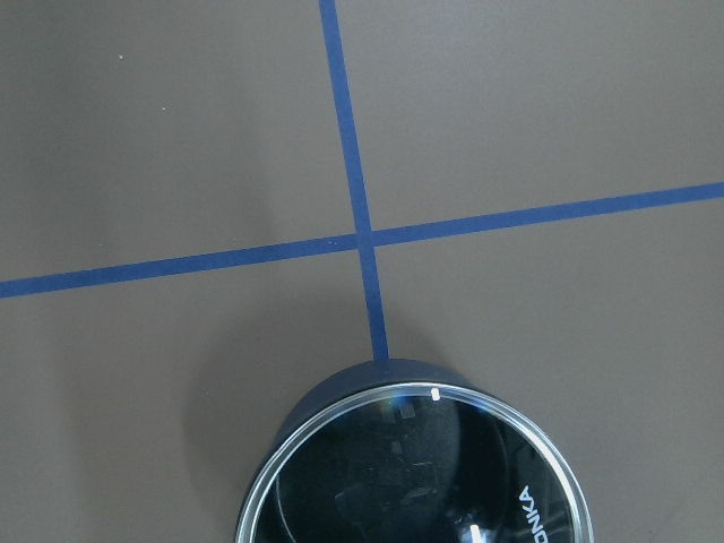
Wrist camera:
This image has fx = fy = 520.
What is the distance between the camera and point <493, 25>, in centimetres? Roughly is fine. 34 cm
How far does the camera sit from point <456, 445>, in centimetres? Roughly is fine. 34 cm
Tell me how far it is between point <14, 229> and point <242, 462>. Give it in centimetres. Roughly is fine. 20 cm
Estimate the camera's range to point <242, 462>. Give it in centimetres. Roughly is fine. 34 cm
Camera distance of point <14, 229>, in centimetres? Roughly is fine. 32 cm
